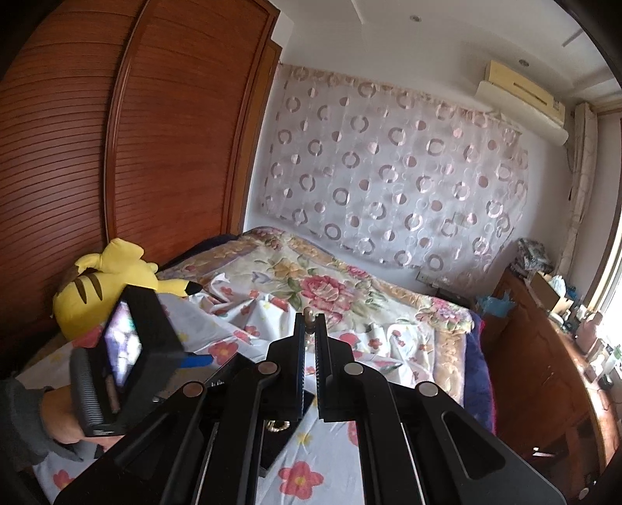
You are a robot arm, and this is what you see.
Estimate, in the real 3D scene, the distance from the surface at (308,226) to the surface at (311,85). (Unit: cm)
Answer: about 132 centimeters
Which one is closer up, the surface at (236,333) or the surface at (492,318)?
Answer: the surface at (236,333)
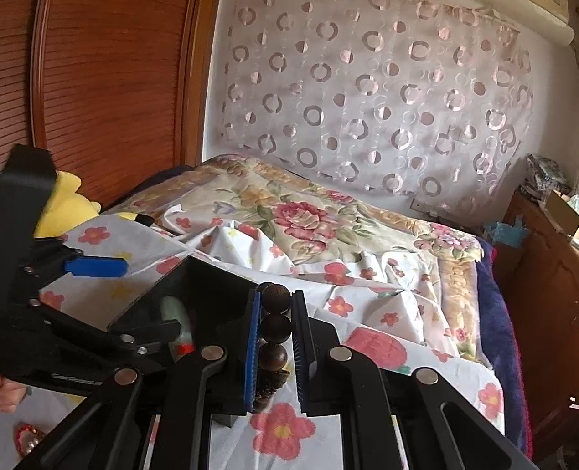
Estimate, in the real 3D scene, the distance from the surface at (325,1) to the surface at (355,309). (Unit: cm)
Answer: about 197 centimeters
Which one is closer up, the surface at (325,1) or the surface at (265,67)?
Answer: the surface at (325,1)
